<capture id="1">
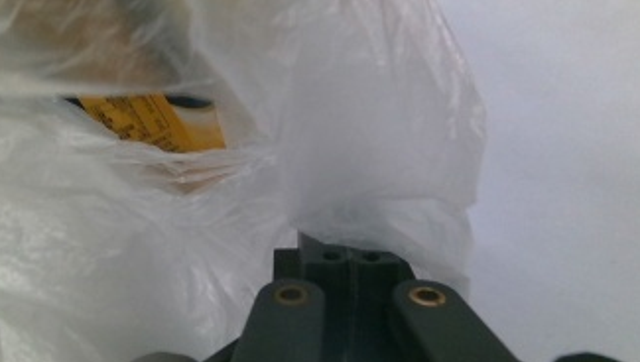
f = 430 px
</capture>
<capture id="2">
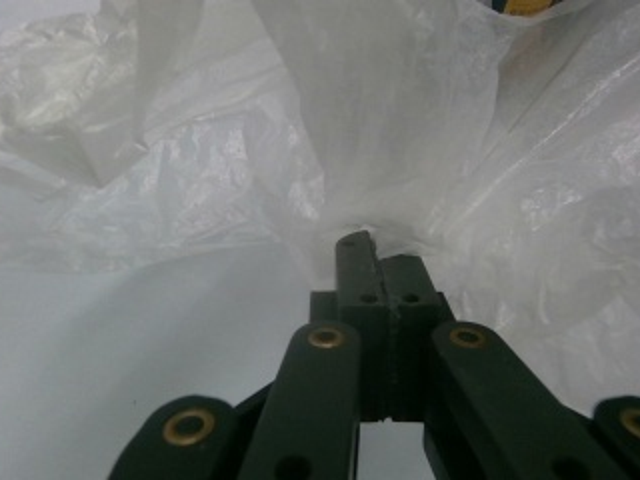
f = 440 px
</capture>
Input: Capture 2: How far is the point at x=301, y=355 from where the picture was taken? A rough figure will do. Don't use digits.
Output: seven centimetres
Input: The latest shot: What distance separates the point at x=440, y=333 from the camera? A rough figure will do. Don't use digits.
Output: seven centimetres
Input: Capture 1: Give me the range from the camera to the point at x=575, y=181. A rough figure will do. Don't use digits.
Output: sixteen centimetres
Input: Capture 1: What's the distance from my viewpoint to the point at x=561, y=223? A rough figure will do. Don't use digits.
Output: fifteen centimetres
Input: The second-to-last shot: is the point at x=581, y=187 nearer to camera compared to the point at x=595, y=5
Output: yes
